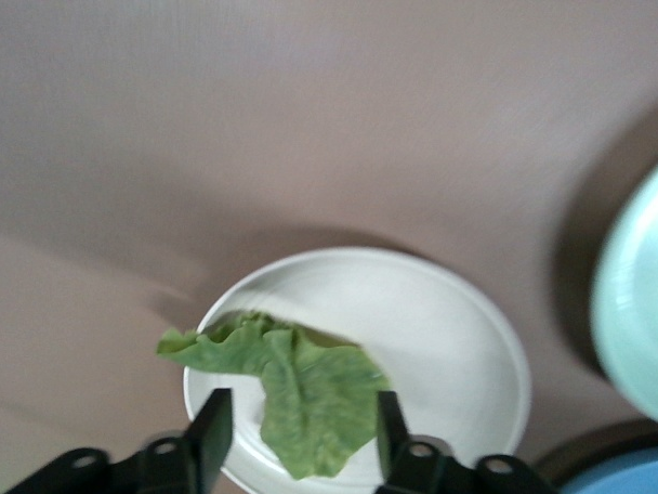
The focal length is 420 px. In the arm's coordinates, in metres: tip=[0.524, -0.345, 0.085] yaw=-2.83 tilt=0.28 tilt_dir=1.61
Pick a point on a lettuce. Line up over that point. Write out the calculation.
Lettuce: at (305, 390)
Where the gripper would land: (322, 322)
Error right in the image ≈ -0.011 m
Error up in the image ≈ -0.040 m
Image right, in the arm's axes = (cos(yaw), sin(yaw)) = (cos(-2.83), sin(-2.83)) = (-0.952, -0.307)
Image up, in the arm's axes = (-sin(yaw), cos(yaw)) = (0.307, -0.952)
Move = error right · image right + error up · image up = -0.011 · (-0.952, -0.307) + (-0.040) · (0.307, -0.952) = (-0.002, 0.041) m
Target = tip + move = (0.524, -0.345) + (-0.002, 0.041) = (0.522, -0.304) m
Distance to move = √((-0.002)² + 0.041²) = 0.041 m
Lined up to begin with (within 0.02 m)? 0.041 ≥ 0.02, so no
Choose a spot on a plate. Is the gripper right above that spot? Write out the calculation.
Plate: at (446, 347)
Where the gripper would land: (322, 322)
Error right in the image ≈ 0.070 m
Error up in the image ≈ -0.013 m
Image right, in the arm's axes = (cos(yaw), sin(yaw)) = (cos(-2.83), sin(-2.83)) = (-0.952, -0.307)
Image up, in the arm's axes = (-sin(yaw), cos(yaw)) = (0.307, -0.952)
Move = error right · image right + error up · image up = 0.070 · (-0.952, -0.307) + (-0.013) · (0.307, -0.952) = (-0.071, -0.009) m
Target = tip + move = (0.524, -0.345) + (-0.071, -0.009) = (0.453, -0.354) m
Distance to move = √((-0.071)² + (-0.009)²) = 0.072 m
Lined up (within 0.02 m)? 0.072 ≥ 0.02, so no
